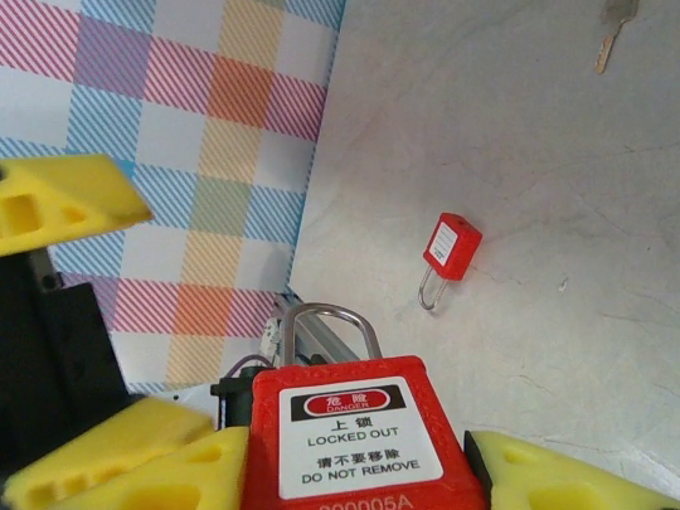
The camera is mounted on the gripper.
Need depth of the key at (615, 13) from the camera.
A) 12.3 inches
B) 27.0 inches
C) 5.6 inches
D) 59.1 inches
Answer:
A
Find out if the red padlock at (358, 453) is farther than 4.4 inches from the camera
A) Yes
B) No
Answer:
B
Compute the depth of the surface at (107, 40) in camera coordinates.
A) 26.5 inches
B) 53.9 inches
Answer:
A
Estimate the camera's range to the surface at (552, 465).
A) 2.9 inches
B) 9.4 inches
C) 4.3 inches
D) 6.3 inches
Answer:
A
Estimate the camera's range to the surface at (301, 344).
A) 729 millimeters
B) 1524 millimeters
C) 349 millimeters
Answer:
A
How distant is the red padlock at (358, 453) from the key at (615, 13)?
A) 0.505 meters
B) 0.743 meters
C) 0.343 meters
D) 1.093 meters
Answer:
C
